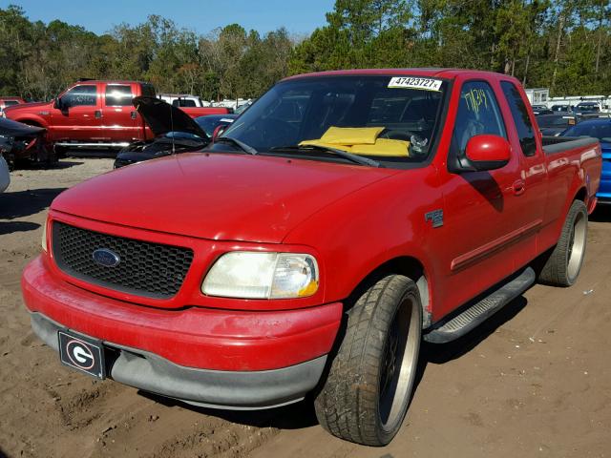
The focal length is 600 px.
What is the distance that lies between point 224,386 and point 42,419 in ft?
4.41

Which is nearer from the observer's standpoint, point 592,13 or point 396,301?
point 396,301

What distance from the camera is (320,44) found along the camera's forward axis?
51844 mm

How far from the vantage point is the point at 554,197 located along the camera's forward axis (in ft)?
15.8

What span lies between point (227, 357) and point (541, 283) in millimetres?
4234

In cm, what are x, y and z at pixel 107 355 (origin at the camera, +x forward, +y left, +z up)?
(266, 88, -56)

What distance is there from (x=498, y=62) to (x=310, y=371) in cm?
4025

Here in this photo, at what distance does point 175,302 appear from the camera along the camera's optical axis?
2500 millimetres

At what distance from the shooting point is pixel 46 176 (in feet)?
42.8

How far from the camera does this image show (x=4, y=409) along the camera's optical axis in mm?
3234

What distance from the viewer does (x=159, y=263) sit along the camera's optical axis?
8.39 ft

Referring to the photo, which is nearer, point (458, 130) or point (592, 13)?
point (458, 130)

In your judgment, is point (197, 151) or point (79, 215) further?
point (197, 151)

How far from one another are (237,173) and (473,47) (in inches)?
1593

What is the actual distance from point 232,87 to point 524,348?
5925 centimetres

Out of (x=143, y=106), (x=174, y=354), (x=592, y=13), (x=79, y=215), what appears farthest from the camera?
(x=592, y=13)

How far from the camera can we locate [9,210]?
356 inches

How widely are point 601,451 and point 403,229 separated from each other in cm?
151

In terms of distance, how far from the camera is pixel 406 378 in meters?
3.18

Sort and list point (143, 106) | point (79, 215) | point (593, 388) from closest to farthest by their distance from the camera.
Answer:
point (79, 215) < point (593, 388) < point (143, 106)

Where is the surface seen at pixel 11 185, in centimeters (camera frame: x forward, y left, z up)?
(1148, 563, 83)

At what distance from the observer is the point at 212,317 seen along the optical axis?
2426 mm

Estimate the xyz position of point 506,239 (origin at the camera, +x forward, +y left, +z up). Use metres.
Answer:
(3.99, -1.34, -0.07)
